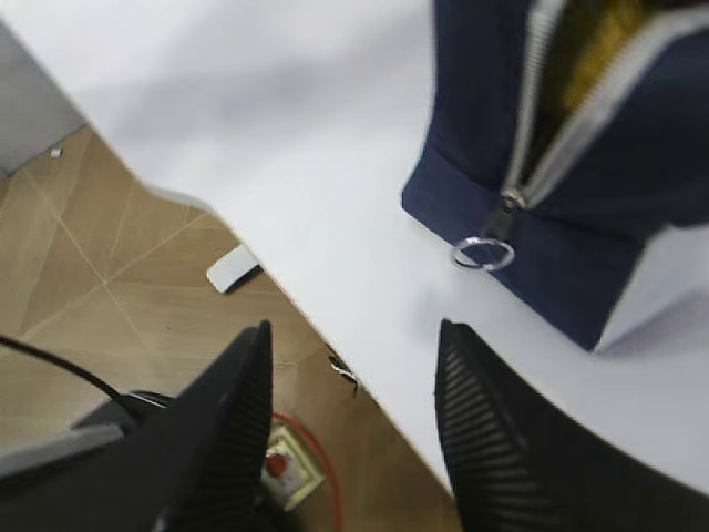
From the camera's point of view, which is nearer: the point at x=545, y=234 or the point at x=438, y=515?
A) the point at x=545, y=234 B) the point at x=438, y=515
Answer: A
How far away from the viewer does the point at x=409, y=481 sit?
A) 38 in B) 106 in C) 63 in D) 178 in
Answer: A
Is the gap between the camera and the point at x=474, y=495 smaller than 2 in?
A) No B) Yes
Answer: A
Which is closer to where the photo was taken from, the point at x=99, y=295 or the point at x=254, y=165?
A) the point at x=99, y=295 B) the point at x=254, y=165
Answer: B
Tell me the distance from the viewpoint to the point at x=345, y=337.
A) 4 in B) 12 in C) 6 in D) 8 in
Answer: B
Tell me the distance between the point at x=438, y=515 and the point at x=99, y=295.
A) 19 in B) 92 in C) 32 in D) 54 in
Answer: C
